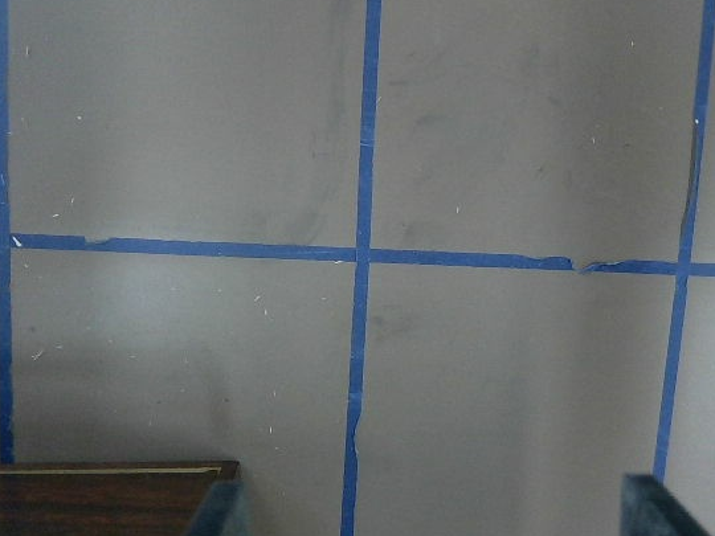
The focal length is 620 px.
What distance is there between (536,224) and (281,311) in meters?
0.192

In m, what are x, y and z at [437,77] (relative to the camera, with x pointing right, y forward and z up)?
(0.055, 0.419, 0.130)

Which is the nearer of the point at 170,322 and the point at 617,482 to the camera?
the point at 170,322

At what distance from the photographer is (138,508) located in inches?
15.97

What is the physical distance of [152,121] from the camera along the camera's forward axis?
1.366ft

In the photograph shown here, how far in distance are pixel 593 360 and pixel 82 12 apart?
42.7 centimetres

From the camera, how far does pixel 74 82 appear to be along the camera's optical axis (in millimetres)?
411

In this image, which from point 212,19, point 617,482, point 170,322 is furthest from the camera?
point 617,482

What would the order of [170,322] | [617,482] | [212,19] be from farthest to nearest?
[617,482] → [170,322] → [212,19]

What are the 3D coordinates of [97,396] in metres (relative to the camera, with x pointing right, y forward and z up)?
(-0.183, 0.440, -0.091)

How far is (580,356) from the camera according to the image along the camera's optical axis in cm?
45.0

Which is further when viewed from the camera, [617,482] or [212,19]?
[617,482]

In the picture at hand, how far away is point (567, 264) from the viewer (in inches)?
17.32

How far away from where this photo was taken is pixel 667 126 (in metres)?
0.429

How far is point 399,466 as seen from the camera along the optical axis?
1.496 feet

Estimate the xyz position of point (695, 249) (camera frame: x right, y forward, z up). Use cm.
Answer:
(24.9, 44.2, 1.4)

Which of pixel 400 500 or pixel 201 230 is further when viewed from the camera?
pixel 400 500

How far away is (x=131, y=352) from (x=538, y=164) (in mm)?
315

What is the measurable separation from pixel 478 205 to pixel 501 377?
0.420ft

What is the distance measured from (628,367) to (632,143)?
16.5cm

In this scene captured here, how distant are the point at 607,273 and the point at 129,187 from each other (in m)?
0.342

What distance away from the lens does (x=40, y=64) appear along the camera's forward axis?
1.342ft

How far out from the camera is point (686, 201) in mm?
437
